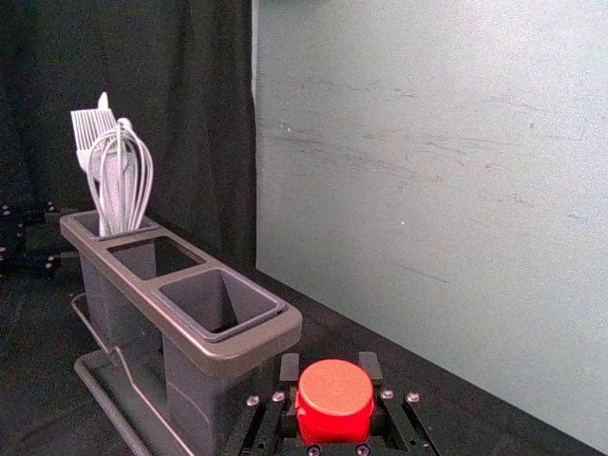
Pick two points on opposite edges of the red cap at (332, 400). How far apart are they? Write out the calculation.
Actual span: about 2.6 cm
Edge pixels: (295, 402), (372, 399)
Span in the image = sqrt((372 - 295)^2 + (402 - 399)^2) = 77 px
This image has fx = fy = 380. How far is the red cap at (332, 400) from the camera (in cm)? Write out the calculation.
Depth = focal length * actual span / span in the image = 380 * 2.6 / 77 = 12.8 cm
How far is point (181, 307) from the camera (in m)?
0.23
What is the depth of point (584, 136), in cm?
51.2
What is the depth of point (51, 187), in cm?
77.5
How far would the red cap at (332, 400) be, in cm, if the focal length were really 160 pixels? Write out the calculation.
Depth = focal length * actual span / span in the image = 160 * 2.6 / 77 = 5.4 cm
